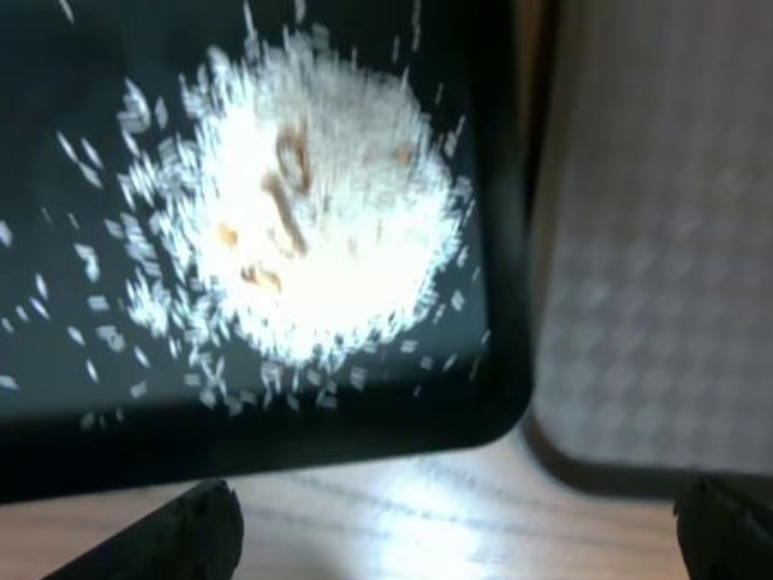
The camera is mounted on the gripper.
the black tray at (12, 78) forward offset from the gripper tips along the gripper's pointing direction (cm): 14.9
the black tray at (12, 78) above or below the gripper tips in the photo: above
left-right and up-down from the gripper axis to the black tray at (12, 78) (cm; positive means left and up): (16.2, 6.0)
